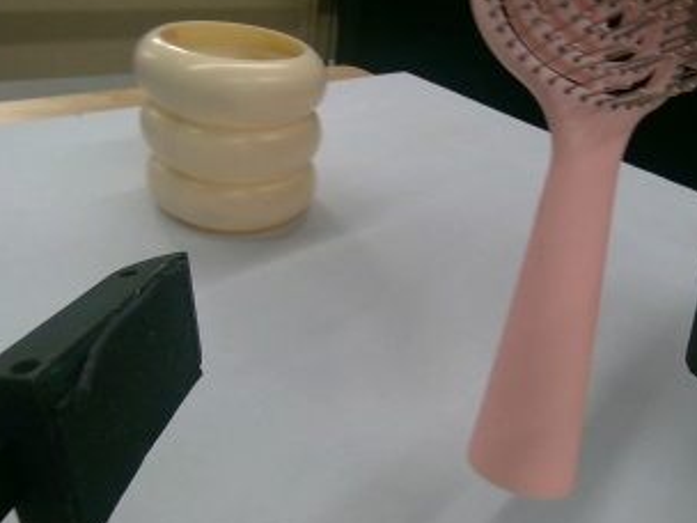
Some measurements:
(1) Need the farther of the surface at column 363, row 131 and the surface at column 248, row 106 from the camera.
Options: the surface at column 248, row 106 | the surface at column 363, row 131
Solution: the surface at column 363, row 131
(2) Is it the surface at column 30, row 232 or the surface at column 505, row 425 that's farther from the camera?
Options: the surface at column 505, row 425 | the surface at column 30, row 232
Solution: the surface at column 30, row 232
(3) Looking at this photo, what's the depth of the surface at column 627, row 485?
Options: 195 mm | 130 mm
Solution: 195 mm
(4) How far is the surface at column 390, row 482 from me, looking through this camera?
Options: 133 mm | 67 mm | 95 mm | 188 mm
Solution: 188 mm
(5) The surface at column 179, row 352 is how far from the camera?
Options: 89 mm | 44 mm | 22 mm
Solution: 89 mm
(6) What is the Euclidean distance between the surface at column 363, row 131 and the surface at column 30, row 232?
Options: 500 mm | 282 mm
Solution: 282 mm
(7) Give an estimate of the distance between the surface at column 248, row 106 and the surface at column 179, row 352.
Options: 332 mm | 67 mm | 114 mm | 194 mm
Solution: 194 mm
